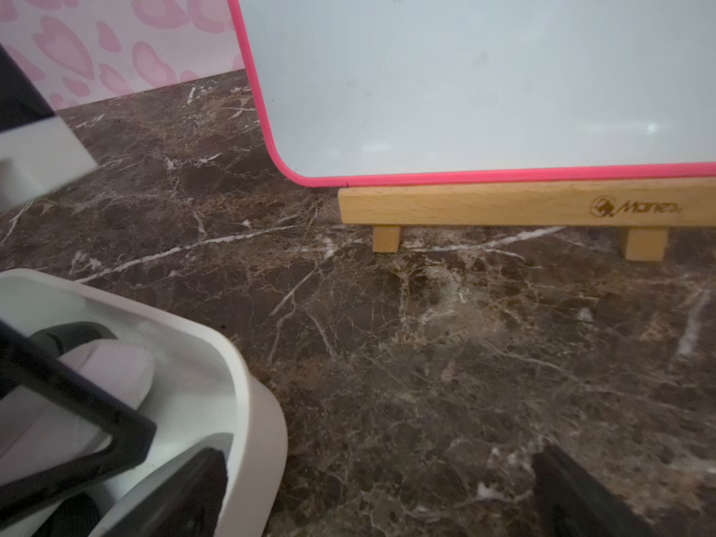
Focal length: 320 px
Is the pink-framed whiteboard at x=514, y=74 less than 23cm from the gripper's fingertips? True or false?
true

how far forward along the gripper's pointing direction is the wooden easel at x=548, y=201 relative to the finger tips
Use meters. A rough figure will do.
about 0.10m

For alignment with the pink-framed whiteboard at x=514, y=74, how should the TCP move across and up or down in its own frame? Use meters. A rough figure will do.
right by 0.06m / up by 0.10m

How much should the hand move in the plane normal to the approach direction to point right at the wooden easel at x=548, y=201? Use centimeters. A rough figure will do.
right by 8cm / up by 5cm

